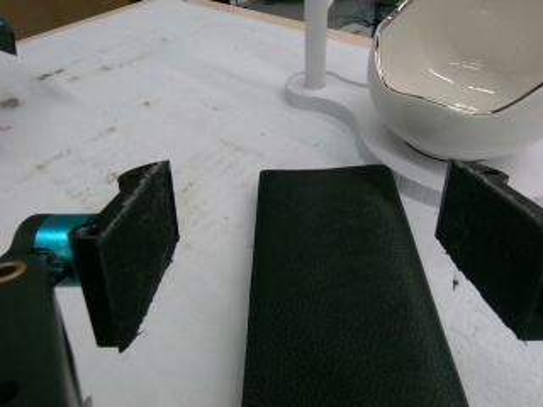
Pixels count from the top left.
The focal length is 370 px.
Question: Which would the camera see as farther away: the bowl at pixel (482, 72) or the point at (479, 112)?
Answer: The bowl at pixel (482, 72).

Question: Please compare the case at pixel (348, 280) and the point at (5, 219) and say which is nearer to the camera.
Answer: The case at pixel (348, 280).

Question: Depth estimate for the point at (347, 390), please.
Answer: About 155 millimetres.

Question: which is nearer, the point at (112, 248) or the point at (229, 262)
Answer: The point at (112, 248).

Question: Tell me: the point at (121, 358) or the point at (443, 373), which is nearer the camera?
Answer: The point at (443, 373).

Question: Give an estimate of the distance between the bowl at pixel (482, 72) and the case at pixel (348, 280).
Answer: About 201 millimetres.

